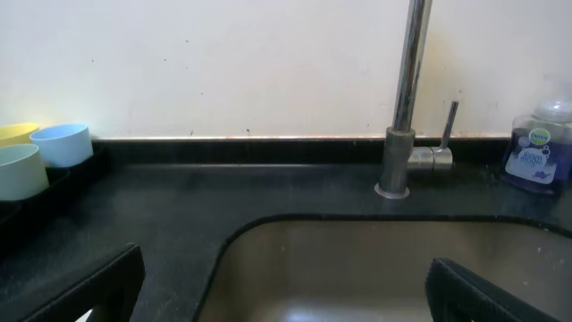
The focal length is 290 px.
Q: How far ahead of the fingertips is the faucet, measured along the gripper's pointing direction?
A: around 292 mm
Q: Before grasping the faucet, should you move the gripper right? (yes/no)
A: yes
